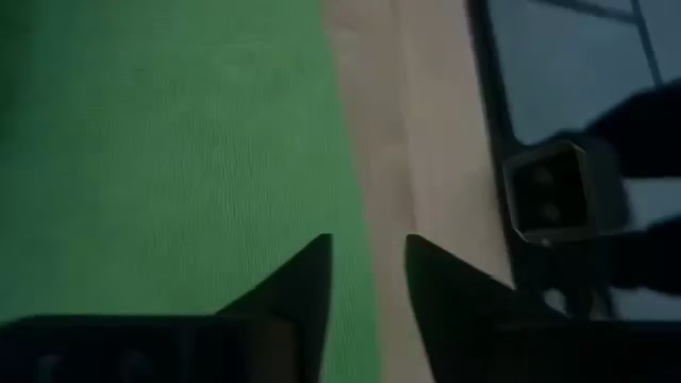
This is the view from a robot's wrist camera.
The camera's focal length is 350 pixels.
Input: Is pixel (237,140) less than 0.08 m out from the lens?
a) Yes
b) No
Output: b
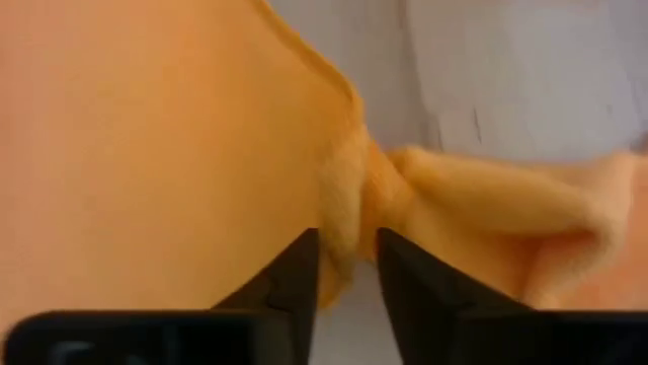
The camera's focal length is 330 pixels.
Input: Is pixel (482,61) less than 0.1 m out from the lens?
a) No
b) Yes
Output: a
